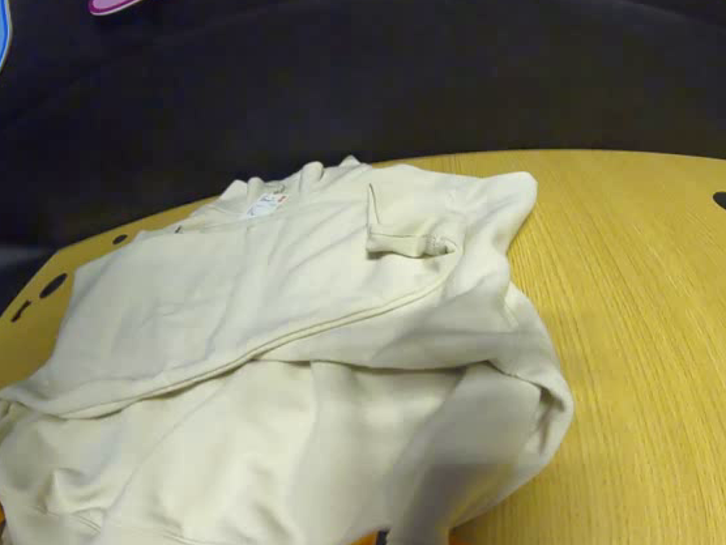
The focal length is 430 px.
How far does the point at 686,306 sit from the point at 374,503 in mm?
240

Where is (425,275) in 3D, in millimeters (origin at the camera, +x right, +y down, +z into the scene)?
(39, 1, 267)

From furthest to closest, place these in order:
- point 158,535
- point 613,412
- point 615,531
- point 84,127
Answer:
point 84,127
point 613,412
point 158,535
point 615,531

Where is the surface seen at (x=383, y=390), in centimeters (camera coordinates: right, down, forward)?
(1.1, 7.1, 21.6)

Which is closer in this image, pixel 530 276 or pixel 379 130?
pixel 530 276

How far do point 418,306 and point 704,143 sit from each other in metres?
0.47

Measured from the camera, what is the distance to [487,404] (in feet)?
0.57

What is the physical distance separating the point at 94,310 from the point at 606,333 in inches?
15.81

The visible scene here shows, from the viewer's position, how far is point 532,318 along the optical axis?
228 mm

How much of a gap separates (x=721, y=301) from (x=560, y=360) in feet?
0.47

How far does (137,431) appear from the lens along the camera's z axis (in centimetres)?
21.9

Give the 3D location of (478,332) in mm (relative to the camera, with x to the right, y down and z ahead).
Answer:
(61, 35, 212)

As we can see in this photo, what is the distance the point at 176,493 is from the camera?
6.49 inches

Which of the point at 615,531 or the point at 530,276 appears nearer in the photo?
the point at 615,531

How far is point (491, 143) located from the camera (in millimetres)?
452

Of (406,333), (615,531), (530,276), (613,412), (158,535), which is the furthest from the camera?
(530,276)

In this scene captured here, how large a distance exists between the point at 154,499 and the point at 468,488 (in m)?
0.15

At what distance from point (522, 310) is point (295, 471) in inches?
6.43

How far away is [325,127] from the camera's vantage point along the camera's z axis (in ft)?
1.48

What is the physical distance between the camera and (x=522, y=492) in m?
0.15

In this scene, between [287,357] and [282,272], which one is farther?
[282,272]

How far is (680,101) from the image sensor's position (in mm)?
341

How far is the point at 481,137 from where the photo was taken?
0.45 meters
